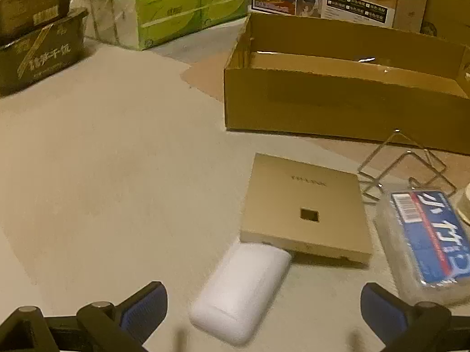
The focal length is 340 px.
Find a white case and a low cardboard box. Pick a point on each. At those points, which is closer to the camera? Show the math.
White case: pixel (234, 298), depth: about 18.3 cm
Low cardboard box: pixel (297, 75), depth: about 27.1 cm
Depths: 18.3 < 27.1
Closer to the camera: white case
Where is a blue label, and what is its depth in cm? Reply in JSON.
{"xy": [436, 235], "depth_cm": 20.1}
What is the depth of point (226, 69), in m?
0.273
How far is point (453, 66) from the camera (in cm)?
44.0
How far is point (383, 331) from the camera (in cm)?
11.3
